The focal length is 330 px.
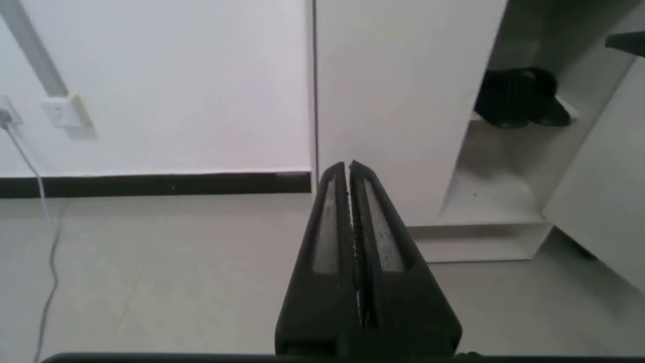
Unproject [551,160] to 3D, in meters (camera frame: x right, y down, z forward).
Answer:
(0.402, -0.044, 0.560)

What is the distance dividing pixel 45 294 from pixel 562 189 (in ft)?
3.06

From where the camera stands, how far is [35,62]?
1.891 feet

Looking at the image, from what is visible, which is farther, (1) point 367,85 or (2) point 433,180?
(2) point 433,180

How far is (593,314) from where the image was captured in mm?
590

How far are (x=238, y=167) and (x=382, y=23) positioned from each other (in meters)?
0.48

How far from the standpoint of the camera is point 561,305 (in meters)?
0.60

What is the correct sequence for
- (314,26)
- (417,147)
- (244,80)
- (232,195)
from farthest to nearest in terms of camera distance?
(232,195) → (244,80) → (417,147) → (314,26)

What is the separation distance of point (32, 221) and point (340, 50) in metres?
0.78

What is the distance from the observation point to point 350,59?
1.260 feet

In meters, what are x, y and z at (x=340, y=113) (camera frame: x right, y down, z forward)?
(0.027, -0.095, 0.428)

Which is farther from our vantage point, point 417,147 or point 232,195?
point 232,195

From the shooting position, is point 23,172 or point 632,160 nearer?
point 632,160

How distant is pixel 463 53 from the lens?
387 mm

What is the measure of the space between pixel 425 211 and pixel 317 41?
1.094 feet

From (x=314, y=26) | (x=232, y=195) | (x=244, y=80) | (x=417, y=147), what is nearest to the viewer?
(x=314, y=26)

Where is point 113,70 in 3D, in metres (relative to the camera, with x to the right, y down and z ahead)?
(-0.381, -0.215, 0.601)

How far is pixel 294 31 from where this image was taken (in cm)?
57.5

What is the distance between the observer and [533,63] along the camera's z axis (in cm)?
59.6

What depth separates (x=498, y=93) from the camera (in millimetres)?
514

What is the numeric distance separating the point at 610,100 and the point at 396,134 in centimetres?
29.7

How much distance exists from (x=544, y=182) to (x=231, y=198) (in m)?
0.64

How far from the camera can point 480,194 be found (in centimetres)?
62.3
